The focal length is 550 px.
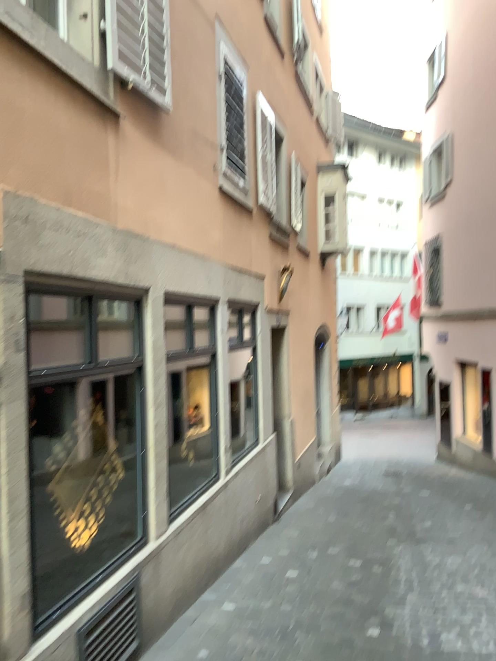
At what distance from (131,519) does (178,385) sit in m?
1.13

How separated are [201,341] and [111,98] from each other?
6.87 ft

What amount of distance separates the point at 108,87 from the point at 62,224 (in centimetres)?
99

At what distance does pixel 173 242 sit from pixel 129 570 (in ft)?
7.29

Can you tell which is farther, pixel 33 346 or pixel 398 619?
pixel 398 619

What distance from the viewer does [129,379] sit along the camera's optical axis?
141 inches

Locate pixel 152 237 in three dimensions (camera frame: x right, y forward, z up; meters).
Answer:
(-0.66, 3.77, 0.62)

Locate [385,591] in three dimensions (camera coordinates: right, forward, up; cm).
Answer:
(108, 440, -209)

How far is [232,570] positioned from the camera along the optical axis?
188 inches

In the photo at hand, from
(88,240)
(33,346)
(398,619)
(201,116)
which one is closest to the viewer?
(33,346)

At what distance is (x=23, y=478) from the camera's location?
237 centimetres

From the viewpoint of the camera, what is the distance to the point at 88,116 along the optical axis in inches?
116

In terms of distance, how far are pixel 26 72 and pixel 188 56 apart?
229cm

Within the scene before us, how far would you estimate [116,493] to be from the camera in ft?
11.1

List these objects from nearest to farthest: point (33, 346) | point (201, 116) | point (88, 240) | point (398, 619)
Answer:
point (33, 346) → point (88, 240) → point (398, 619) → point (201, 116)

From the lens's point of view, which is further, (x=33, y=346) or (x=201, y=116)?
(x=201, y=116)

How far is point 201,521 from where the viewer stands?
444 cm

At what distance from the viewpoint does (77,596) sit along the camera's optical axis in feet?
9.19

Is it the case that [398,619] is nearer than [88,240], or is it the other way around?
[88,240]

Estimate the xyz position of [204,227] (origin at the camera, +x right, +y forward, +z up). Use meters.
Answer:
(-0.38, 4.64, 0.85)

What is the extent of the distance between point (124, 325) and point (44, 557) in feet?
4.90

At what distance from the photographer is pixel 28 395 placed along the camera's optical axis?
2.54 m

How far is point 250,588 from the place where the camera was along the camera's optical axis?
4422 millimetres
